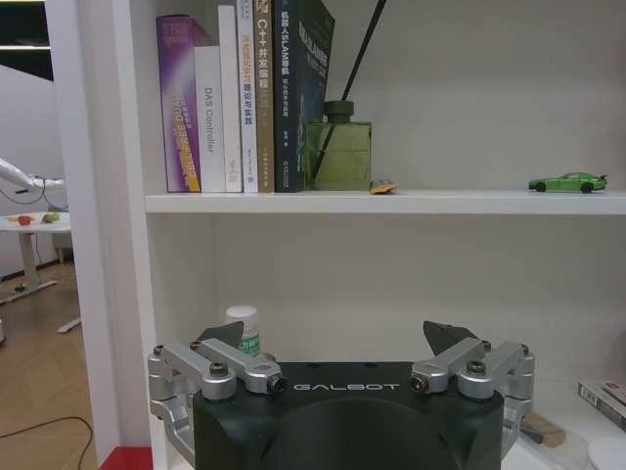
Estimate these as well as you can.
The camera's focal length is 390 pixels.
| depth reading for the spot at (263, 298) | 68.4 centimetres. |
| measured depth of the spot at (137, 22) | 39.9 centimetres. |
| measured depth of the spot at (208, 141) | 46.0 centimetres. |
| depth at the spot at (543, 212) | 39.9 centimetres. |
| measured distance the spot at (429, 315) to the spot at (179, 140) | 48.8 centimetres. |
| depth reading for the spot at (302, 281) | 67.6 centimetres. |
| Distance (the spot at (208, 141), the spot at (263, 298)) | 31.7 centimetres. |
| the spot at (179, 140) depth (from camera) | 46.4 centimetres. |
